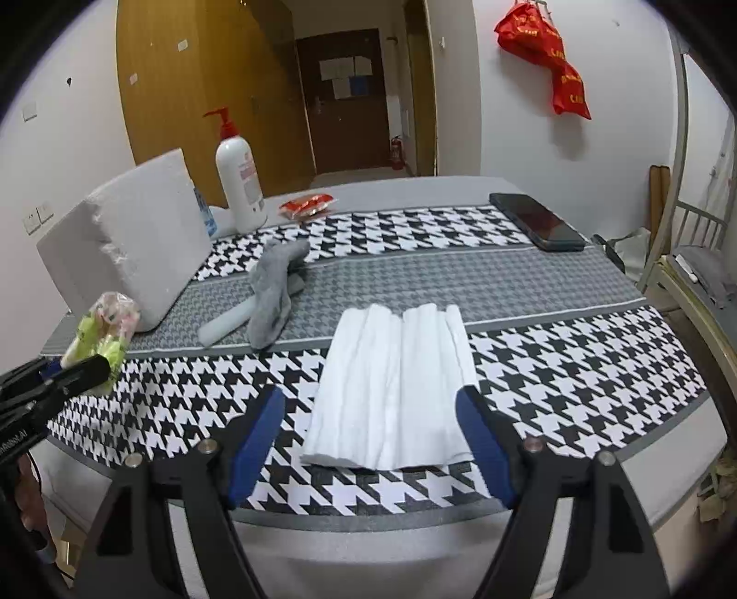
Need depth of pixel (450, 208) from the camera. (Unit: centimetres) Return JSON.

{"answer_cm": 37.2}

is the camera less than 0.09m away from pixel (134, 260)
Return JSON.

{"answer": false}

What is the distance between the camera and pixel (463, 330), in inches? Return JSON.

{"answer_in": 7.5}

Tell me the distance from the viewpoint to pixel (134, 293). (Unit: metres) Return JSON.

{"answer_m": 0.207}

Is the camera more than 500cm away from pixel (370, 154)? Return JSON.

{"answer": false}

